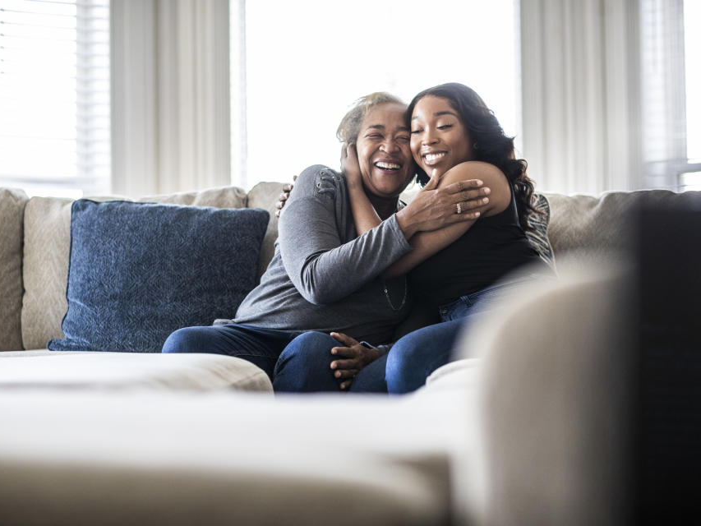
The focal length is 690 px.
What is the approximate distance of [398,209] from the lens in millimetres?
1897

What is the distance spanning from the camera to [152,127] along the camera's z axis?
11.1 ft

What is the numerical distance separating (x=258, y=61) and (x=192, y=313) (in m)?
1.93

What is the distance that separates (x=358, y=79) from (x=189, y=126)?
0.87 m

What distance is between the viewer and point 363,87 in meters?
3.47

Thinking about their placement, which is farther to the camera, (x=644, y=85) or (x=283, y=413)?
(x=644, y=85)

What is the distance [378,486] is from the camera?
43 centimetres

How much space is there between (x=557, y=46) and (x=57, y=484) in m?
3.33

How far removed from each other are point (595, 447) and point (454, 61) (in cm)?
320

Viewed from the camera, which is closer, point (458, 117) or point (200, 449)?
point (200, 449)

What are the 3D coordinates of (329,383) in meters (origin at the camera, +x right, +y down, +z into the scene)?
(-0.04, 0.25, 1.42)

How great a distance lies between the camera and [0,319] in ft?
6.97

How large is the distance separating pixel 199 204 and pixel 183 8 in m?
1.60

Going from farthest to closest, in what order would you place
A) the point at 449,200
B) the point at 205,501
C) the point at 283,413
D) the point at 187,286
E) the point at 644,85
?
the point at 644,85, the point at 187,286, the point at 449,200, the point at 283,413, the point at 205,501

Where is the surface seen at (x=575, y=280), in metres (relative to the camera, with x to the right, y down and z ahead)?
(0.15, 0.01, 0.47)

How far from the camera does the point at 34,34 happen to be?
329cm

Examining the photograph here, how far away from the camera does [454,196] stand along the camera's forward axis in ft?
4.96

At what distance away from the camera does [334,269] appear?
151cm

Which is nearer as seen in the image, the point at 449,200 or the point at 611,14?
the point at 449,200

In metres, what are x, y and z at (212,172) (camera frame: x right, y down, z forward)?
(-0.67, -0.44, 3.37)

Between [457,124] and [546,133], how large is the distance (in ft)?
5.97

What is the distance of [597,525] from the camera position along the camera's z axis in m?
0.45

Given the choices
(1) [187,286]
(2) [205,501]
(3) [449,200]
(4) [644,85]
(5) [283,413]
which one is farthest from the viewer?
(4) [644,85]
